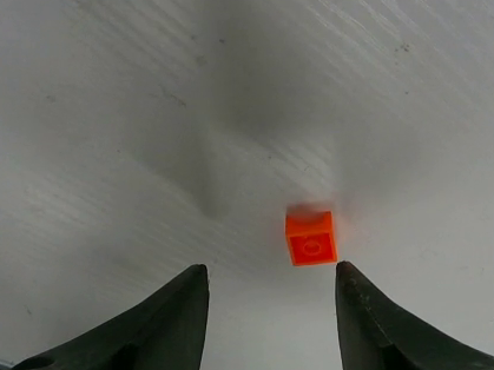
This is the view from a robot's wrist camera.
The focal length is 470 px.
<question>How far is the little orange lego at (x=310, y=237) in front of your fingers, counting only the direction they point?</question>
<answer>Something like 0.015 m.</answer>
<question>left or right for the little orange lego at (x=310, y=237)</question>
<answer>Right for the little orange lego at (x=310, y=237).</answer>
